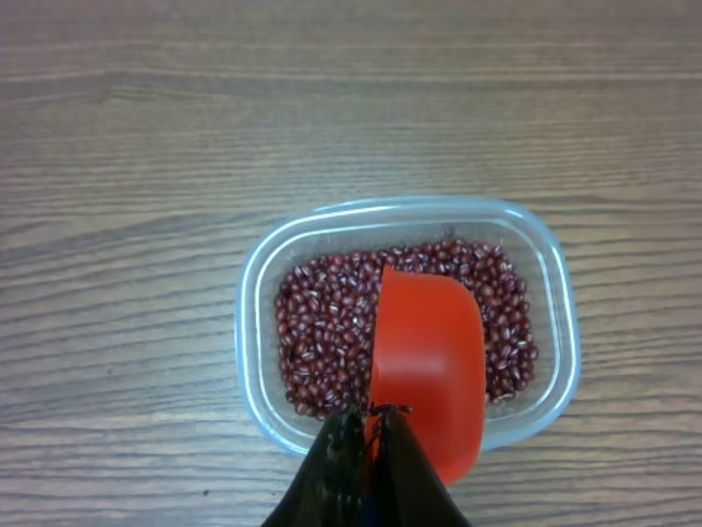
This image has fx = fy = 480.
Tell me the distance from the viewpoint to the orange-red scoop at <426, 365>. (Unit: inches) 4.9 inches.
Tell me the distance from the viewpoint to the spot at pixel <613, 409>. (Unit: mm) 279 millimeters.
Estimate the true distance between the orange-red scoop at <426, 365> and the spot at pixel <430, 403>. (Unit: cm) 1.0 centimeters.
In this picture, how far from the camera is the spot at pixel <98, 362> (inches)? 11.3 inches.
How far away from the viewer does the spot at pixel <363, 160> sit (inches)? 12.1 inches.
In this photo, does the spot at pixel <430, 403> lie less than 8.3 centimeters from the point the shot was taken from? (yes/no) No.
